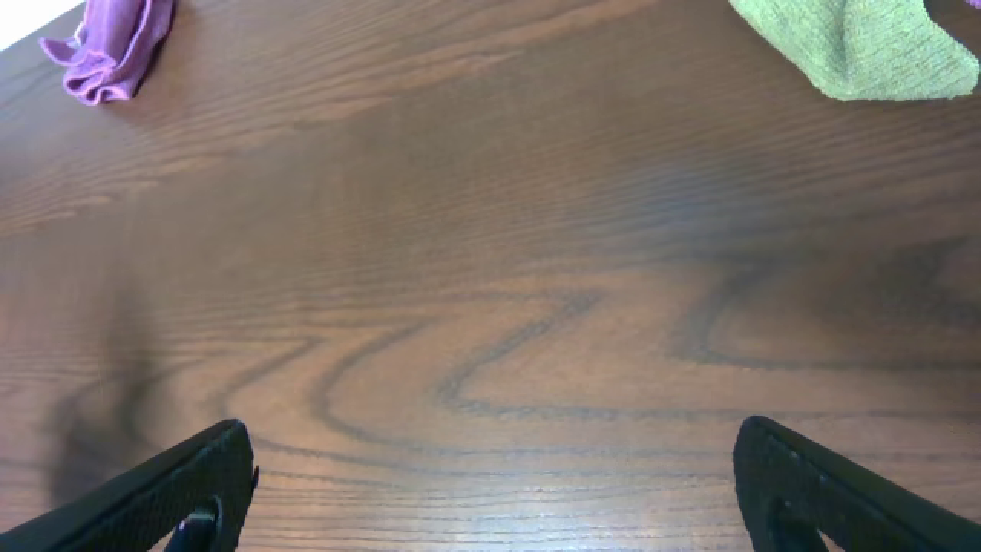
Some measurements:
end effector to the green cloth located at (869, 48) axial: 18.0cm
sideways move to the green cloth located at (869, 48): 17.6cm right
Up or down in image to aim the fingers at the green cloth located at (869, 48): up
